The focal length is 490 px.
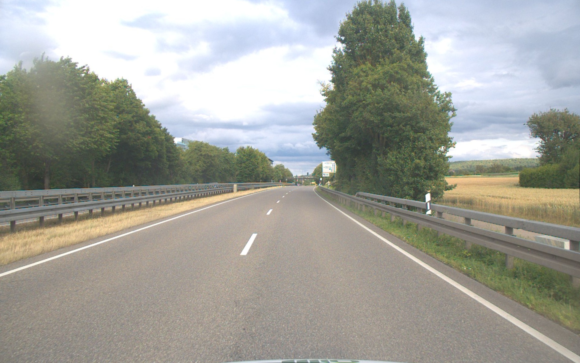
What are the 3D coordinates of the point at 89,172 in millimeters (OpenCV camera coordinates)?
(-21457, -607, 50982)

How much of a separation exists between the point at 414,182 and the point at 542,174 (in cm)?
4726

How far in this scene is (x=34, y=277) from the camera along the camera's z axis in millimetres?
7604

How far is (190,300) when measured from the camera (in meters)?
6.32

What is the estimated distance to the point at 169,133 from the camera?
240ft

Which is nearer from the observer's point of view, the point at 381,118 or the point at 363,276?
the point at 363,276

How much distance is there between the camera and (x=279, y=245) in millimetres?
11423

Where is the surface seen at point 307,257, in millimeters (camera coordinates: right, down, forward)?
(248, 1503, 9751)

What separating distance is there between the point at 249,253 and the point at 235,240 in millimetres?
2084

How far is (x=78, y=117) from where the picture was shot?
41.5 m

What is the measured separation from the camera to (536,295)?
645 centimetres

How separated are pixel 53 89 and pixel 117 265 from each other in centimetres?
3534

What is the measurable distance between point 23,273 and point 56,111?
32435mm

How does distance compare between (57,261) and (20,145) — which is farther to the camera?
(20,145)

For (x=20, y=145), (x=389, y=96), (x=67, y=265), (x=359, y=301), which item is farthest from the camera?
(x=20, y=145)

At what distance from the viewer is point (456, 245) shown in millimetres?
11112

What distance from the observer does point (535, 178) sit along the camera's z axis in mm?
65595

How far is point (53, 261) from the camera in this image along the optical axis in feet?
29.0

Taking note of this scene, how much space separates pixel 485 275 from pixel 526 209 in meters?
22.3

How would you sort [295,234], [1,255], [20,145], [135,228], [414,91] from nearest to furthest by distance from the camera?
[1,255], [295,234], [135,228], [414,91], [20,145]

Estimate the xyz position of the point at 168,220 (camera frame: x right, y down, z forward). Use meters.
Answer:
(-4.64, 1.46, 17.90)

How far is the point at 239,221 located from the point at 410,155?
36.2 feet
